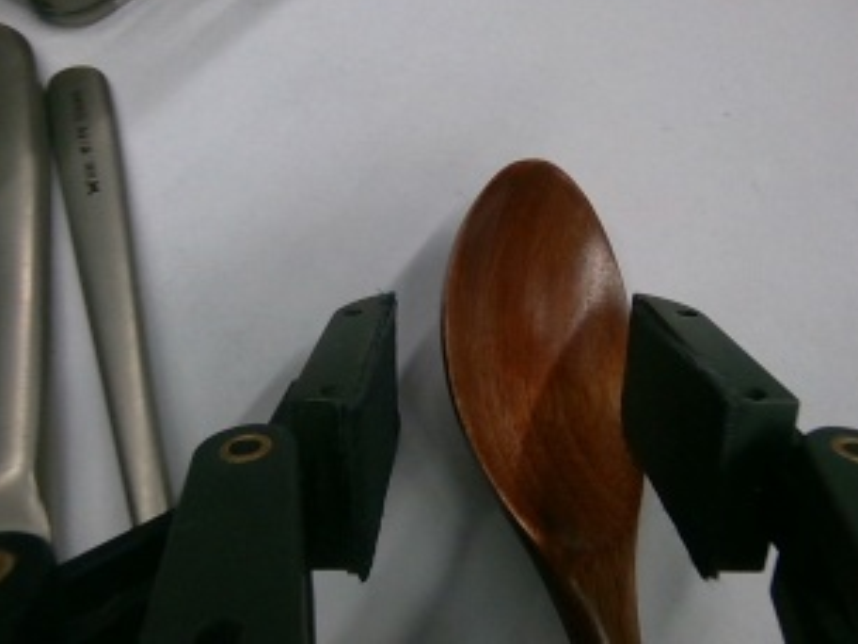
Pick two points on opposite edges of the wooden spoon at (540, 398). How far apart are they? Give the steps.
Actual span ≈ 6.8 cm
Opposite edges: (524, 162), (554, 601)
Span in pixels = √((554 − 524)² + (601 − 162)²) = 440 px
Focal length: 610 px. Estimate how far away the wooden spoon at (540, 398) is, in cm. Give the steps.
Depth = focal length × actual span ÷ span in pixels = 610 × 6.8 ÷ 440 = 9.4 cm
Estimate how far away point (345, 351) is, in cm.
7.8
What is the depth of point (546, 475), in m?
0.084
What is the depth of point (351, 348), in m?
0.079
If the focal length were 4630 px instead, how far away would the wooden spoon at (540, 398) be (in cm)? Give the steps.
Depth = focal length × actual span ÷ span in pixels = 4630 × 6.8 ÷ 440 = 71.6 cm
